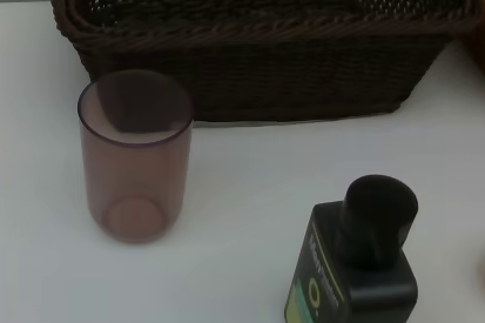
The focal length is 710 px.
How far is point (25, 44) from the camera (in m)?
0.603
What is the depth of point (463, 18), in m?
0.482
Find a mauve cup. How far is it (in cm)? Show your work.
Location: (136, 113)
Endpoints: (131, 71), (148, 240)
Size in the image = sqrt((148 - 131)^2 + (240 - 71)^2) = 170 px
True size ≈ 10.8 cm
Distance from the camera = focal length * true size / size in the image = 710 * 10.8 / 170 = 45.1 cm
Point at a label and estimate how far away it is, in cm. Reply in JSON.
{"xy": [314, 310], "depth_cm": 37.7}
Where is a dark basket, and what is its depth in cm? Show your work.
Location: (271, 33)
Endpoints: (62, 33), (463, 33)
Size in the image = 463 - 62 = 401 px
True size ≈ 26.7 cm
Distance from the camera = focal length * true size / size in the image = 710 * 26.7 / 401 = 47.3 cm
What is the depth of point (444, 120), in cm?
56.3
